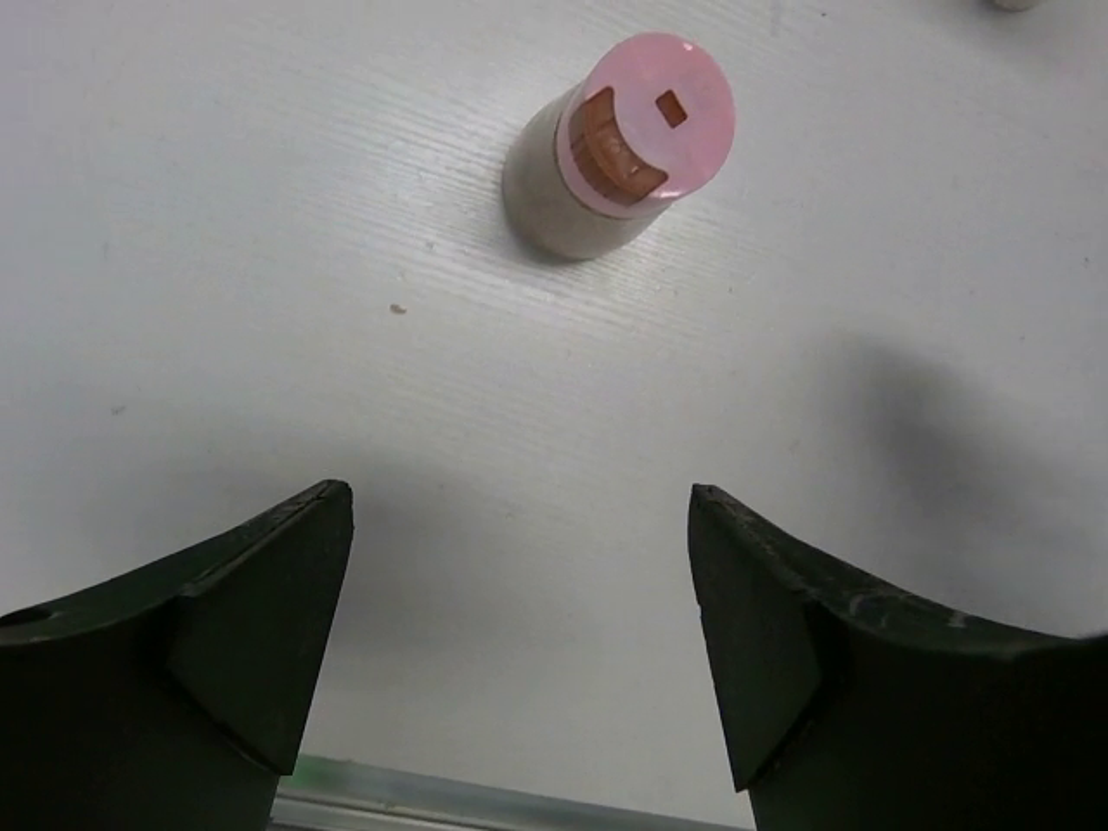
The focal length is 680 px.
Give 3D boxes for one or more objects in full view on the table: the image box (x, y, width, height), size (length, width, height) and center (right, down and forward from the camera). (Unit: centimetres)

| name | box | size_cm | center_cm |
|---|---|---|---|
| pink and white cylinder | [502, 33, 234, 227] | [5.5, 5.1, 10.8] | [1.6, -8.7, 24.7] |

